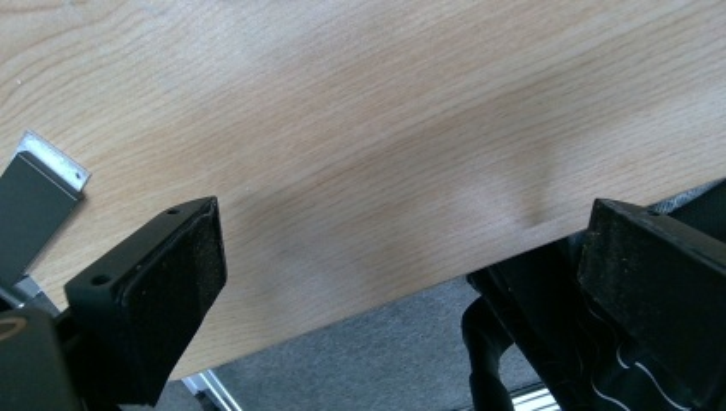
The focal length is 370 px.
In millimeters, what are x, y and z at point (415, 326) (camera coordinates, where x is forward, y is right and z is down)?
(767, 107, 249)

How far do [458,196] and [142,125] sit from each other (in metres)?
0.095

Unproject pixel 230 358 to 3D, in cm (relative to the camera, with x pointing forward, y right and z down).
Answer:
(13.9, -5.0, 5.8)

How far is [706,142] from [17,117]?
19.7cm

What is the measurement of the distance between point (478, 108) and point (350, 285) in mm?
68

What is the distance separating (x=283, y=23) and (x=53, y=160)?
3.31 inches

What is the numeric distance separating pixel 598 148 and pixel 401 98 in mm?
56

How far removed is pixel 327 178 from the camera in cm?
11.1

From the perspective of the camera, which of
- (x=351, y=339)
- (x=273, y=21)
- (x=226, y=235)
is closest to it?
(x=273, y=21)

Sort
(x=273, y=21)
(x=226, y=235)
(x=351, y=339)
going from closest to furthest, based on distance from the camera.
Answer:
(x=273, y=21), (x=226, y=235), (x=351, y=339)

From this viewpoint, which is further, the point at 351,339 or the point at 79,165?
the point at 351,339

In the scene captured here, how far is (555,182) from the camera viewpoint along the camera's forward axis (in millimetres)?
106

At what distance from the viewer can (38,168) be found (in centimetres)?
11.5

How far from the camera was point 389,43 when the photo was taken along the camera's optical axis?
0.097 meters

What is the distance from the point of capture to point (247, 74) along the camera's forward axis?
0.101 metres

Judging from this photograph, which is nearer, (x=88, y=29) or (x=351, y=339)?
(x=88, y=29)

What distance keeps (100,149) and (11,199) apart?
0.124 ft

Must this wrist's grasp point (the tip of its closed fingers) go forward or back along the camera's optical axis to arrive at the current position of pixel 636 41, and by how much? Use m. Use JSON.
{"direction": "back", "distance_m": 0.019}

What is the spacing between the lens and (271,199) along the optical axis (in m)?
0.115

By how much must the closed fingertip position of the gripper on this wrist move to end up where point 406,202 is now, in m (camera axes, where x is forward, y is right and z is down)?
(0.001, 0.003, -0.003)

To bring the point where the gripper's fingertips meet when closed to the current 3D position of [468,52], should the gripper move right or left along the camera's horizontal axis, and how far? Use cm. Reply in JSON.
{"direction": "right", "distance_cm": 1.7}

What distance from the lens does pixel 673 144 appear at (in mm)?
101

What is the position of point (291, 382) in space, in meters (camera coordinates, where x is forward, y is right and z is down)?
(0.851, -0.164, 0.406)

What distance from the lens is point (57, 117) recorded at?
110 millimetres

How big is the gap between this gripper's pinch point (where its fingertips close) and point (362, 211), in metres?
0.011

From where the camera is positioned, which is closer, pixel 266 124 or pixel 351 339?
pixel 266 124

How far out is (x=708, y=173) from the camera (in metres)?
0.103
